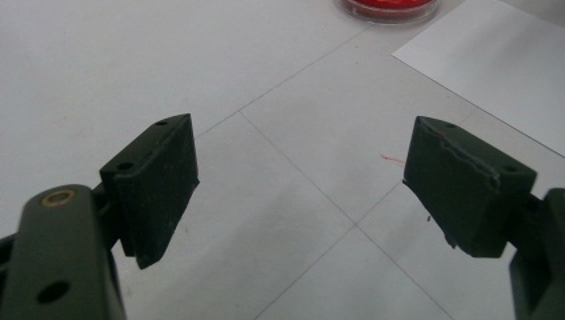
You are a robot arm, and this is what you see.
Depth comparison between pixel (245, 251) and pixel (273, 172): which is farther?
Pixel (273, 172)
Estimate depth: pixel (69, 147). In millimeters, please.
161 millimeters
Give the 3D distance separating pixel (273, 172) and pixel (313, 95). In millimeters, please.
58 millimeters
Identify the one closer to the camera: pixel (445, 36) or pixel (453, 195).
Pixel (453, 195)
camera to pixel (293, 48) distance pls
In millimeters, please.
199 millimeters
How far back from the lens is pixel (313, 95)? In millimeters, please.
176 millimeters
